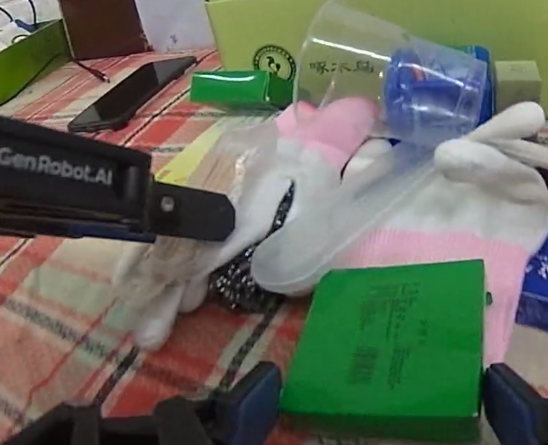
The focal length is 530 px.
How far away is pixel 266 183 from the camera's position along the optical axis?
0.230 metres

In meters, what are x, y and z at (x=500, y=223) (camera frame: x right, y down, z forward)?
(0.091, 0.000, 0.201)

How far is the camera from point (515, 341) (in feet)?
0.601

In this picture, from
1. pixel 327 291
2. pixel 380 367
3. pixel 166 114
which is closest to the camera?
pixel 380 367

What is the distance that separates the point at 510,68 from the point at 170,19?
1.556 feet

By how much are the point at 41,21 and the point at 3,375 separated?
0.688 metres

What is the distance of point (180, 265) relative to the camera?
0.205 metres

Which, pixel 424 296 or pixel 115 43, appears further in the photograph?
pixel 115 43

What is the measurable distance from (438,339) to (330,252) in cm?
7.9

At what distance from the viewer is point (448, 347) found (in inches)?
5.17

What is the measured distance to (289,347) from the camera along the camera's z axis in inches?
8.22

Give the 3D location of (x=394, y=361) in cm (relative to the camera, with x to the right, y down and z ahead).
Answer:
(3.1, 3.7, 13.4)

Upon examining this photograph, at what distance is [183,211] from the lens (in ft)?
0.578

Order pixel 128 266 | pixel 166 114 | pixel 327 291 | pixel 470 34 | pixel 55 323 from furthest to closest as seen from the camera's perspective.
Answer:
pixel 166 114 → pixel 470 34 → pixel 55 323 → pixel 128 266 → pixel 327 291

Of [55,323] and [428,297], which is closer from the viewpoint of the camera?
[428,297]

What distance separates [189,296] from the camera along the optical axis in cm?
22.7

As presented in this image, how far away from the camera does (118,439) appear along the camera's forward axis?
8.7 centimetres

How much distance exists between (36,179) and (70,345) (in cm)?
14.8

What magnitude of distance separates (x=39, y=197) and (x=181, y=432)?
6.8cm

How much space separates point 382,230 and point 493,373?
10.2 cm

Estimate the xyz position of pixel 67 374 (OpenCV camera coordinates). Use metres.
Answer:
(-0.098, 0.068, 0.225)

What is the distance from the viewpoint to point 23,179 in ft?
0.374

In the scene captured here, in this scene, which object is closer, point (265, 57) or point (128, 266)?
point (128, 266)
